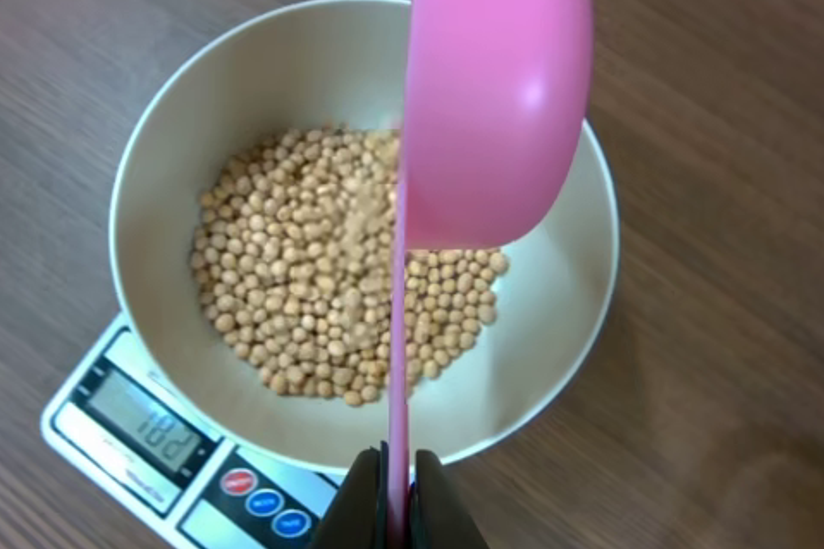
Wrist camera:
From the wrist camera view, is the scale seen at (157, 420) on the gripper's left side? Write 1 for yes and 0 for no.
1
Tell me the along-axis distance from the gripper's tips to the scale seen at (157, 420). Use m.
0.12
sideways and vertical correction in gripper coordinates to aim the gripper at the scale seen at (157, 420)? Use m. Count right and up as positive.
(-0.11, -0.09)
